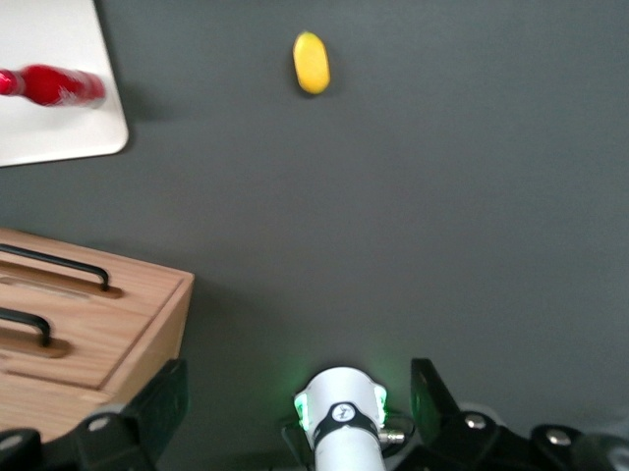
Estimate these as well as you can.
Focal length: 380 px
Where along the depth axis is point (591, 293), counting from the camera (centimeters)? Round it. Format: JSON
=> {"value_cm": 75}
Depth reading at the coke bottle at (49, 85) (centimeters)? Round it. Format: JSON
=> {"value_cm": 45}
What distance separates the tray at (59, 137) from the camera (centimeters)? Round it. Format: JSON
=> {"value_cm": 59}
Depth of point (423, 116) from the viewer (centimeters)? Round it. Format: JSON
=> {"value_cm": 62}
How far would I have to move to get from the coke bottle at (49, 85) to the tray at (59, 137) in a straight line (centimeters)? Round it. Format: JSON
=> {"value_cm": 16}
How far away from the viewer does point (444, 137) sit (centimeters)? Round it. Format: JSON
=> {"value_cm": 64}
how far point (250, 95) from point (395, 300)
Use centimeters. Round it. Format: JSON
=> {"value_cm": 45}
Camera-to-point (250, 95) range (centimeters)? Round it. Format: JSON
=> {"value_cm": 59}
